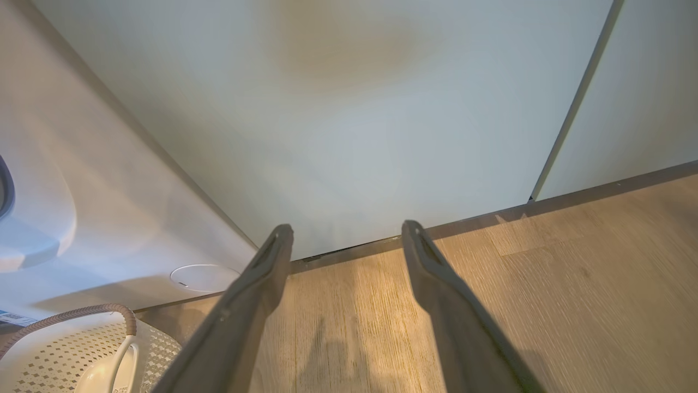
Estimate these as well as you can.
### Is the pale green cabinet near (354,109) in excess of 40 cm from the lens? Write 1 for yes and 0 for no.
0

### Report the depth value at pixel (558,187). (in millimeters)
396 mm

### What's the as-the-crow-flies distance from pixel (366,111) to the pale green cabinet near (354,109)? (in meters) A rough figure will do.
0.01 m

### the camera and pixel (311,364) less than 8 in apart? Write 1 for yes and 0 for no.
0

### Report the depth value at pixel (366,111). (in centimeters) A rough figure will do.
25 cm

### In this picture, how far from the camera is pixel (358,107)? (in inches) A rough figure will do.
10 in

